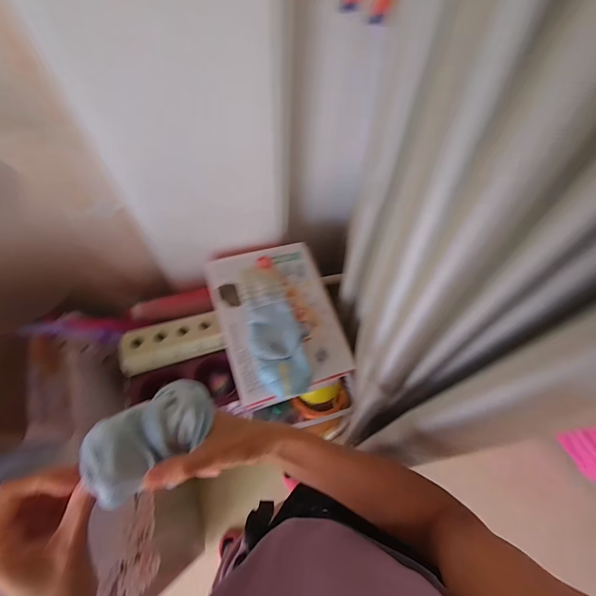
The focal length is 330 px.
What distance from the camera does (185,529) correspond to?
1.124m

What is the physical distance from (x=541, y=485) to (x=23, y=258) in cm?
200.0

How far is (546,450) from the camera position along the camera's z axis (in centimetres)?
145.1

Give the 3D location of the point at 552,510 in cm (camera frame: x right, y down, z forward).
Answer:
(109.6, 91.4, 140.6)

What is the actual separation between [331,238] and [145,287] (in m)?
0.494

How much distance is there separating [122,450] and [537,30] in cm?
90.0

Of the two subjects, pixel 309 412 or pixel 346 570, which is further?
pixel 309 412

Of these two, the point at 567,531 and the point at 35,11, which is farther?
the point at 567,531

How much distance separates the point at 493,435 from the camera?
1.048ft

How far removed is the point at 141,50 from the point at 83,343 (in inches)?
22.30

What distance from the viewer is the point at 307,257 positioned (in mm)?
730

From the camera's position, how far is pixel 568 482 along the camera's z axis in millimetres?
1389

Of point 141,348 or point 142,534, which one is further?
point 142,534

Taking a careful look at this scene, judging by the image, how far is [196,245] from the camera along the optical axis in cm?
69.0

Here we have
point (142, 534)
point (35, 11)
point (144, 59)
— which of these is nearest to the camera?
point (35, 11)

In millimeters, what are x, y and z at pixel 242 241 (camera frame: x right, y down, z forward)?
(-127, -130, 747)

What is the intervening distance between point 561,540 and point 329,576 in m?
1.678

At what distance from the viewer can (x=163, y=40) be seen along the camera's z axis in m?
0.512

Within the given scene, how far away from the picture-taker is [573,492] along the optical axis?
4.511ft

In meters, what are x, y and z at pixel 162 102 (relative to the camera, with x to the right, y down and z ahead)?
(-0.225, -0.325, 0.541)

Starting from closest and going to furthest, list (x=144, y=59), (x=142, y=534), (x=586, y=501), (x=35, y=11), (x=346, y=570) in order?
(x=346, y=570) < (x=35, y=11) < (x=144, y=59) < (x=142, y=534) < (x=586, y=501)

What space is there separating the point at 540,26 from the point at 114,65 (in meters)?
0.728

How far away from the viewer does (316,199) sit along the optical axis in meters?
0.732
